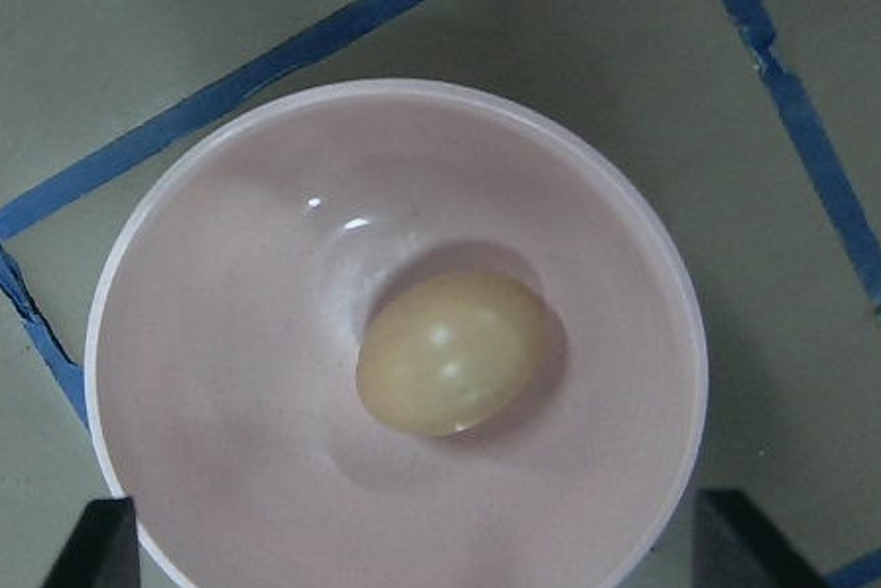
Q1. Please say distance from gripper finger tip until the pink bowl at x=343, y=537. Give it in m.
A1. 0.109 meters.

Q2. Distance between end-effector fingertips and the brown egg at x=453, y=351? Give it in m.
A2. 0.093 meters.

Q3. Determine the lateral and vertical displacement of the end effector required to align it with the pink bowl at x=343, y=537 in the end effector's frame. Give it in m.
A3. 0.011 meters to the left, 0.052 meters down.

